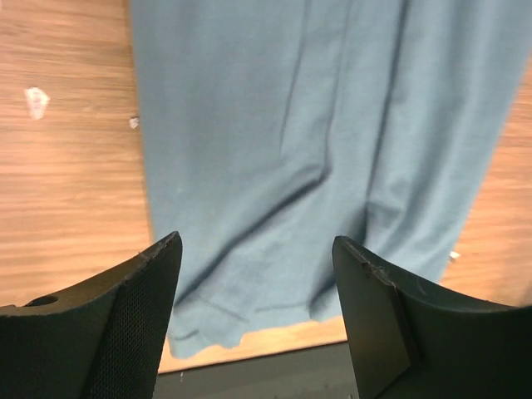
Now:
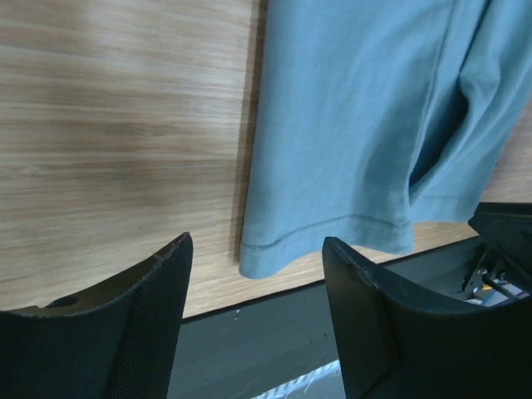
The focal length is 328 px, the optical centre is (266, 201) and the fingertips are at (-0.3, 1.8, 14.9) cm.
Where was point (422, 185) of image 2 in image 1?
[326, 299]
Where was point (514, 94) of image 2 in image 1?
[433, 215]
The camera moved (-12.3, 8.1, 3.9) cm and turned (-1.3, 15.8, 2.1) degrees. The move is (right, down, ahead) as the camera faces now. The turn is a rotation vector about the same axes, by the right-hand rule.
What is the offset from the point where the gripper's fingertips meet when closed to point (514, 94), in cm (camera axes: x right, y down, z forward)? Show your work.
Same point in image 1: (433, 215)
Lens distortion: small
Corrected for the turn = (433, 215) rotated by (1.3, -15.8, -2.1) degrees = (331, 203)
Disparity in x = 331 - 514 = -183 px
Pixels from centre = 331 - 266 = 65 px
Depth = (focal length * move right - pixels from centre * move ahead) / disparity = (328 * (-12.3) - 65 * 3.9) / (-183) = (-4034.4 - 253.5) / (-183) = -4287.9 / (-183) = 23.4 cm
Right of the camera: about 17.9 cm
Down from the camera: about -7.8 cm
From the fingertips = (right, down, depth) - fingertips = (17.9, -7.8, 23.4) - (-0.3, 1.8, 14.9) = (18.2, -9.6, 8.5) cm
Between the fingers? no
